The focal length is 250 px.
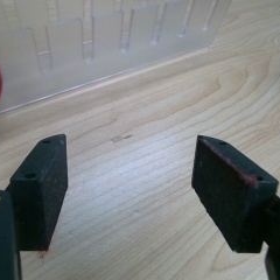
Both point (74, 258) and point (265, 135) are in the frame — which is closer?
point (74, 258)

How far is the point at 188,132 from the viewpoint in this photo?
227 mm

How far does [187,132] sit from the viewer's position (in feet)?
0.743

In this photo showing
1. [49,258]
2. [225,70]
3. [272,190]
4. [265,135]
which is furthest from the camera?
[225,70]

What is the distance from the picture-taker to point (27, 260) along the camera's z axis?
5.25 inches

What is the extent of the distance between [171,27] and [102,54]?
0.082 metres

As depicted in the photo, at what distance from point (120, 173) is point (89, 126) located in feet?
0.163

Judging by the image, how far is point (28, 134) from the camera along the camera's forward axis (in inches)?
7.34

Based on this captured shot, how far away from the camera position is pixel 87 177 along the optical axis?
0.175 m

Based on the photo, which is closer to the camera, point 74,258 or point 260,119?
point 74,258

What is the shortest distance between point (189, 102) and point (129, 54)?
2.94 inches

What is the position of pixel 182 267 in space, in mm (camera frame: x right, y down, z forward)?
(25, 76, 153)

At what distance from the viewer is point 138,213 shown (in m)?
0.167

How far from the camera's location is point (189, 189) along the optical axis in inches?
7.43

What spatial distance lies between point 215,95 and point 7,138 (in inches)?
7.99

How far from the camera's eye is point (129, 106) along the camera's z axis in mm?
231

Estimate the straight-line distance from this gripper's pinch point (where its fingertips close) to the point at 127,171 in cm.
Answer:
7.6

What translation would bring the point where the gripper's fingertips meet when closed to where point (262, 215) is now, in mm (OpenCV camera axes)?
(39, 15, -37)

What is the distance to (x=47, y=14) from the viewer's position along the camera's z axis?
22.6 cm

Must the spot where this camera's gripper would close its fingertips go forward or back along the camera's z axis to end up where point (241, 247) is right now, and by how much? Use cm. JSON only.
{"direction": "back", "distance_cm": 3.4}

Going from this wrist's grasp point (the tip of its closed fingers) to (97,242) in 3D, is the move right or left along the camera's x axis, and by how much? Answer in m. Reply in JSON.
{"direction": "left", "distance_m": 0.020}

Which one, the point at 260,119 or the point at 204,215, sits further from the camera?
the point at 260,119

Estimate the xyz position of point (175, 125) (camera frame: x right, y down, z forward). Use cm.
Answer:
(3.0, -1.3, 22.9)

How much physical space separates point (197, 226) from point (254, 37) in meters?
0.310

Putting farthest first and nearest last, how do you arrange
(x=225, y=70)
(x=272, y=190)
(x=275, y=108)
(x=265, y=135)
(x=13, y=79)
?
(x=225, y=70) → (x=275, y=108) → (x=265, y=135) → (x=13, y=79) → (x=272, y=190)

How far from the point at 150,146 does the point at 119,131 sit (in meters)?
0.028

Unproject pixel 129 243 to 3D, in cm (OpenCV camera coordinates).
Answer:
(-0.6, 6.3, 15.4)
